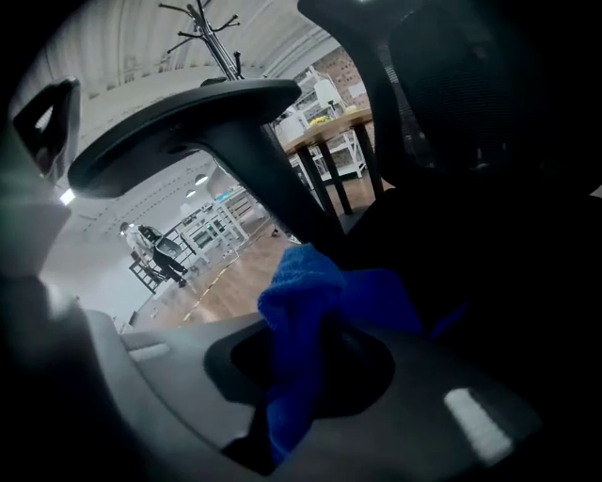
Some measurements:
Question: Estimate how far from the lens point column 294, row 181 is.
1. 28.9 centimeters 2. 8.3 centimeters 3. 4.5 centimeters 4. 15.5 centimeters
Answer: 4. 15.5 centimeters

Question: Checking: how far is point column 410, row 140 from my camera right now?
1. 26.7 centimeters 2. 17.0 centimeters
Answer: 2. 17.0 centimeters

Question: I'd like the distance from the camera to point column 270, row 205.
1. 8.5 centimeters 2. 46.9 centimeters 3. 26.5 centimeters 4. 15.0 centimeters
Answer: 4. 15.0 centimeters

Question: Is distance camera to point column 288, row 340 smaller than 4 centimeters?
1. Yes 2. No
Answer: 2. No

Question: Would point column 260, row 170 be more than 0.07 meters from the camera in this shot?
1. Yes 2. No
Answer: 1. Yes

